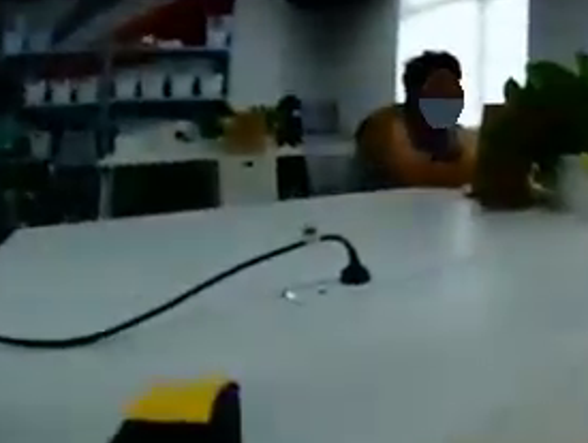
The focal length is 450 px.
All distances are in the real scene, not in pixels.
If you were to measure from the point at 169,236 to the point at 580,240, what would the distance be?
733 mm

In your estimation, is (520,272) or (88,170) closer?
(520,272)

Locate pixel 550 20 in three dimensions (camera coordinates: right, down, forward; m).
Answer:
(1.698, -1.426, 2.511)

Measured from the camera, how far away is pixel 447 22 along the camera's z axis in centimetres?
352.9

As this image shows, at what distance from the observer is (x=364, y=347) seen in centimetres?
38.2

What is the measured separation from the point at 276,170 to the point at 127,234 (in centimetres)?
220.4

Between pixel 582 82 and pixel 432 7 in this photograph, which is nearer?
pixel 582 82

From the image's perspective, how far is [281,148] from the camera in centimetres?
297.5

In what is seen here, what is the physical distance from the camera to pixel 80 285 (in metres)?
0.558

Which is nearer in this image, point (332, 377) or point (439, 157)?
point (332, 377)

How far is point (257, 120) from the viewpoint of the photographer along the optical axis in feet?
9.775

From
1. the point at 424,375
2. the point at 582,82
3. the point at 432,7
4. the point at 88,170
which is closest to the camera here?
the point at 424,375

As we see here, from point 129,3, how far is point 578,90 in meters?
4.878

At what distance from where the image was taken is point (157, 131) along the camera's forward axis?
302.0 centimetres

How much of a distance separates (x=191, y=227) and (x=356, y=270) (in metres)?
0.460

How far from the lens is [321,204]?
1.096 metres

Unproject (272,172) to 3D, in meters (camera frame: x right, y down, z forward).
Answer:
(-0.141, -0.306, 2.861)

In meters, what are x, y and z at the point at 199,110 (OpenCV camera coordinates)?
(-1.103, -1.177, 4.843)

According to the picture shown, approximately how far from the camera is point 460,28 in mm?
3392

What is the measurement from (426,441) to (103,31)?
5152 mm

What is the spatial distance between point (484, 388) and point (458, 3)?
3.888 meters

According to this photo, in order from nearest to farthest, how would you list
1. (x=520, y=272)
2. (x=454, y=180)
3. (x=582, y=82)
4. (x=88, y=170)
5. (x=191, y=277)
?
(x=520, y=272)
(x=191, y=277)
(x=582, y=82)
(x=454, y=180)
(x=88, y=170)

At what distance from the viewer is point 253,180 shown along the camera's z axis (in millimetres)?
2821
